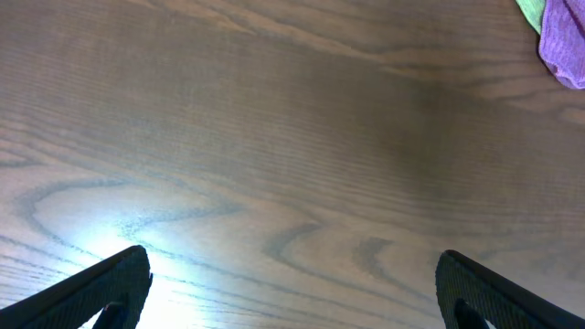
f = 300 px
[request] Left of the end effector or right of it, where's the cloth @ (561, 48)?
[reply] right
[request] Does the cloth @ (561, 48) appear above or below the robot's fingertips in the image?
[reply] above
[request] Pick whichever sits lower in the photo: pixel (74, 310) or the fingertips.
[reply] pixel (74, 310)
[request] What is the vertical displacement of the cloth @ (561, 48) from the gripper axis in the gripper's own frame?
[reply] 5.0 centimetres up
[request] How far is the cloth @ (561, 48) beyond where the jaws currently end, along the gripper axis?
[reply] 29.2 centimetres
